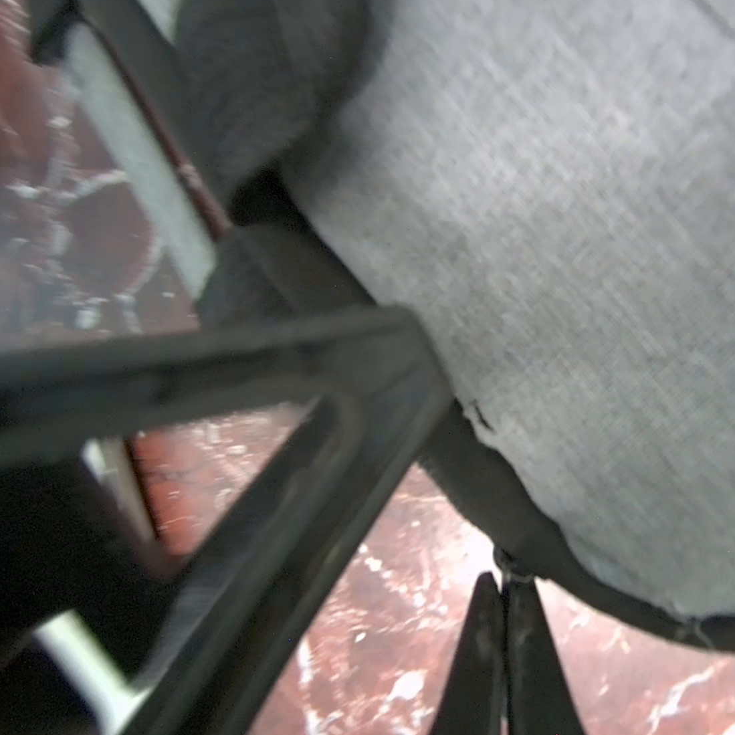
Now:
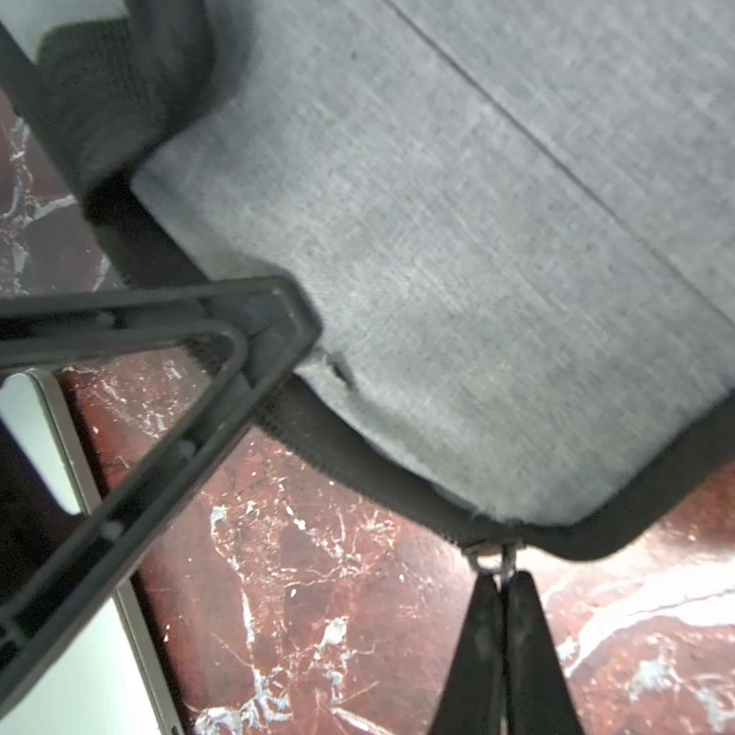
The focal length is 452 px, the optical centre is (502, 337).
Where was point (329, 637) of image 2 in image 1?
[400, 691]
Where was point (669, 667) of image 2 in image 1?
out of view
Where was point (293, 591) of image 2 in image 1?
[360, 635]
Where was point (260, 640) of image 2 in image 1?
[317, 681]
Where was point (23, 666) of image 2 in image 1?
moved
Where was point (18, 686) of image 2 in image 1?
moved
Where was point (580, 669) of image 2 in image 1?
out of view
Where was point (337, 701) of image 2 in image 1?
out of view
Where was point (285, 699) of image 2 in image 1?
out of view
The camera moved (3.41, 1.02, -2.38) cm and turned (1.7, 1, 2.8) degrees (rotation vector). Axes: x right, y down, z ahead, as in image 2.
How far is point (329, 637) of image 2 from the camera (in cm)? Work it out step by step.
Match in image 1: (400, 691)
Lens distortion: small, but non-square pixels can throw off triangulation
Depth ≈ 16.9 cm
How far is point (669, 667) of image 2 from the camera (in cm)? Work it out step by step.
Match in image 1: out of view, so can't triangulate
Depth ≈ 12.5 cm
